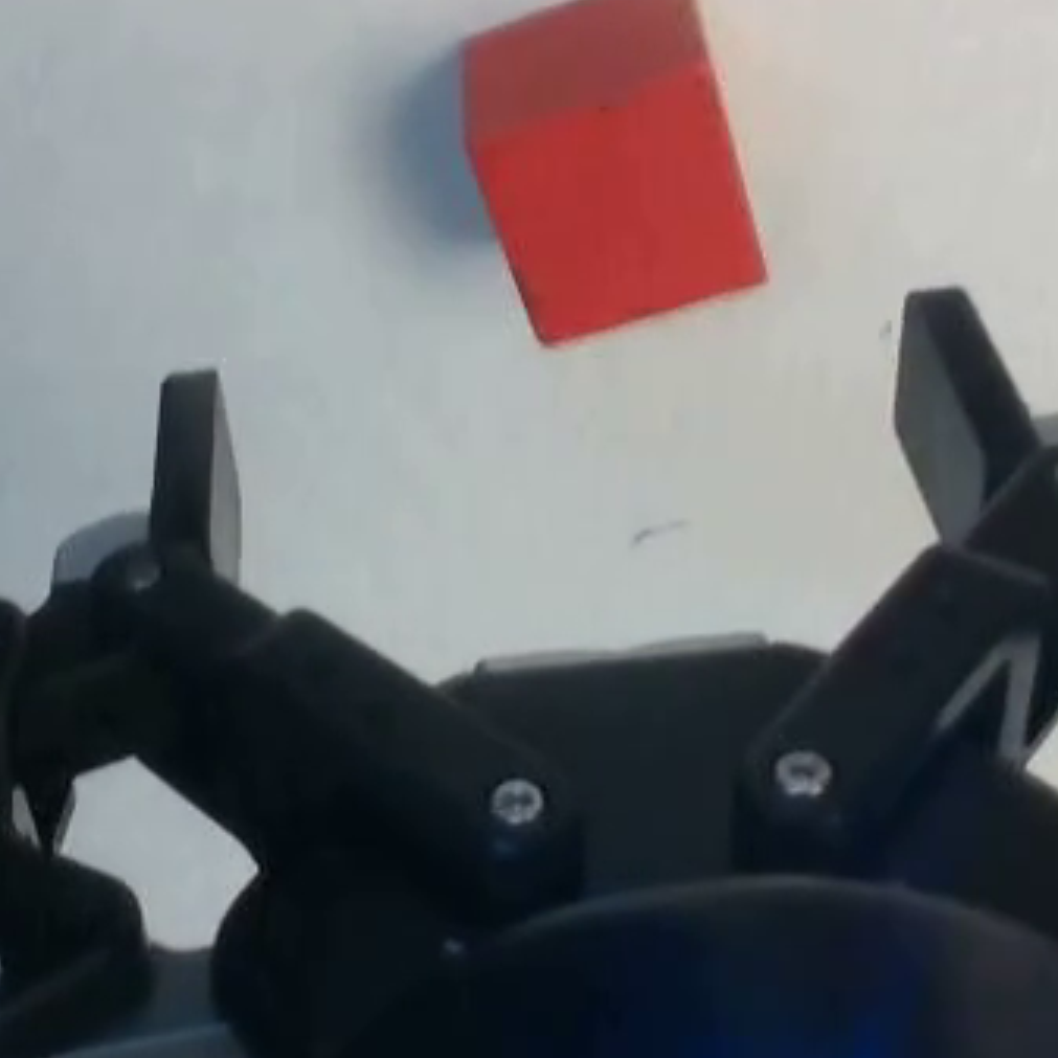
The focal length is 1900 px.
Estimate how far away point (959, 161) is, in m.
0.419
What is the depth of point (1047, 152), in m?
0.417
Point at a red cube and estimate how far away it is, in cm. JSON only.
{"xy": [601, 155], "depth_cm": 36.7}
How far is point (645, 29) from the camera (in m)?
0.377
